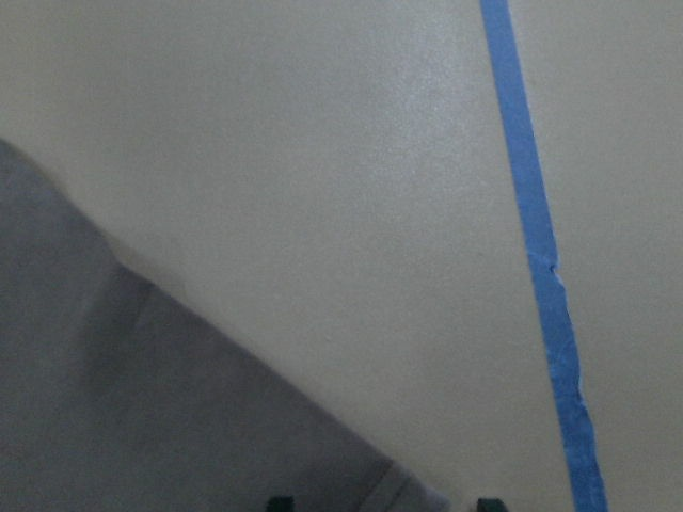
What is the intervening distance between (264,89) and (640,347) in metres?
0.16

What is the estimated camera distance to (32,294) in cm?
18.1

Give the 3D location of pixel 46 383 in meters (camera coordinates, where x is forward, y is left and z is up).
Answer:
(0.174, 0.105, -0.046)

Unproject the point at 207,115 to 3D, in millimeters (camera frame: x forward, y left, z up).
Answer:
(190, 52, 53)

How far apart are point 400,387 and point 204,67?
142 millimetres

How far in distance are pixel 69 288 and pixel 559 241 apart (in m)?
0.17

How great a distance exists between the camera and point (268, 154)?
0.18 m

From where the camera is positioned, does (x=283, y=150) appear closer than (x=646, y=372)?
No

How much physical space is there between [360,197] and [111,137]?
100 mm

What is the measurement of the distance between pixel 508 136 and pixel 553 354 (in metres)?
0.08

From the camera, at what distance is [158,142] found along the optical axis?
0.622 ft

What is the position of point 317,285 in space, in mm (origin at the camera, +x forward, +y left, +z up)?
(173, 9, -11)

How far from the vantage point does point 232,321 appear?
173 mm

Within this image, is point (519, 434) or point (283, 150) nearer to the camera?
point (519, 434)

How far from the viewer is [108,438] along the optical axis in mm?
168

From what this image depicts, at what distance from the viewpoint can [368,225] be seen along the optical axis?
0.18 metres

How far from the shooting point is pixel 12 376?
0.575 feet

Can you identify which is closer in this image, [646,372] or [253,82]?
[646,372]

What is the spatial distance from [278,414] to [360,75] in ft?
0.42

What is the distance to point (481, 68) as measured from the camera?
18.4cm

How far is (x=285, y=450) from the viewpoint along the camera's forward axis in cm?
16.3
